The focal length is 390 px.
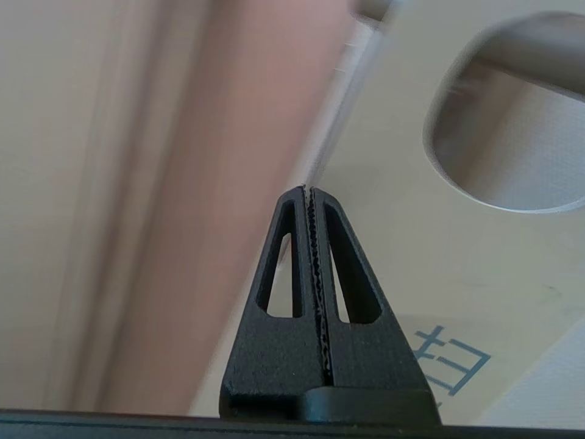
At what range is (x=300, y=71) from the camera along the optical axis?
0.339 m

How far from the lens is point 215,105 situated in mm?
470

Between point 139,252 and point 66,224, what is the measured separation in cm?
17.4

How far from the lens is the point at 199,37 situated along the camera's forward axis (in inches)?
20.30

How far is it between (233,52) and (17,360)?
0.550 m

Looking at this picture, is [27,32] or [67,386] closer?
[27,32]

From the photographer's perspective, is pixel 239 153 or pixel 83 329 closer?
pixel 239 153

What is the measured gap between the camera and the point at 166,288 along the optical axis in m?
0.557

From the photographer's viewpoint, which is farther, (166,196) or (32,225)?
(166,196)

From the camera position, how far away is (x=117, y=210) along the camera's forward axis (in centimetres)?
54.9

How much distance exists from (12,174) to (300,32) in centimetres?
35.6

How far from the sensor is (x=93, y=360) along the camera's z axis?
70.7 centimetres

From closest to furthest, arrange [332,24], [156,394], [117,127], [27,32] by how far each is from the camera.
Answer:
1. [332,24]
2. [27,32]
3. [117,127]
4. [156,394]

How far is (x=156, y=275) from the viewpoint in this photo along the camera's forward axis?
593 millimetres

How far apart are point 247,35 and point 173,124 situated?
0.204m

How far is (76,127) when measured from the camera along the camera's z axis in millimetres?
439

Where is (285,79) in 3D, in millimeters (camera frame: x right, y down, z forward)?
(-7, -126, 355)

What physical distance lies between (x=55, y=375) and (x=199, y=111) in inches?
19.70

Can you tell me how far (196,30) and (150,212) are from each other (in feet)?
0.930

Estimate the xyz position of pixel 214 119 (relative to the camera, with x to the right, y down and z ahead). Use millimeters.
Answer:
(-95, -120, 468)

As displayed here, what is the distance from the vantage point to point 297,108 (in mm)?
337

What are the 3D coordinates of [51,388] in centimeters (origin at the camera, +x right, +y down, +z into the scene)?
(-41.2, 28.9, 63.9)

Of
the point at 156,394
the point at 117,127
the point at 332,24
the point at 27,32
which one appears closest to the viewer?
the point at 332,24
